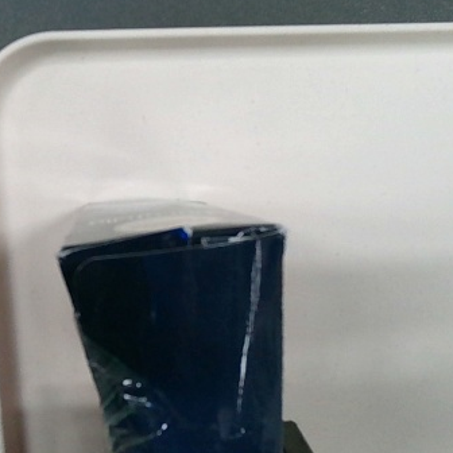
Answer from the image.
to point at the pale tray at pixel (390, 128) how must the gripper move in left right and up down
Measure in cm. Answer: Slide 10.3 centimeters to the right and 9.4 centimeters up.
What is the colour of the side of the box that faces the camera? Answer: Dark navy blue.
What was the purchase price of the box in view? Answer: The price of the box cannot be determined from the photo.
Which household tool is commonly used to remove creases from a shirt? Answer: A clothes iron.
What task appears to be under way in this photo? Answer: A box appears to be being picked up from or placed into a tray.
